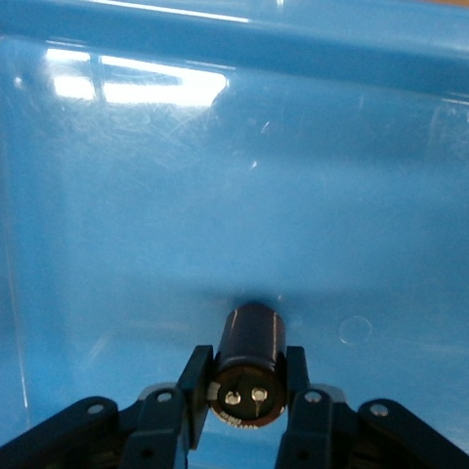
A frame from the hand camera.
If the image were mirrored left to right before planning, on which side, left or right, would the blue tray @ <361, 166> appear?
left
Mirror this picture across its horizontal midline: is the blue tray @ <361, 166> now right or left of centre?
right
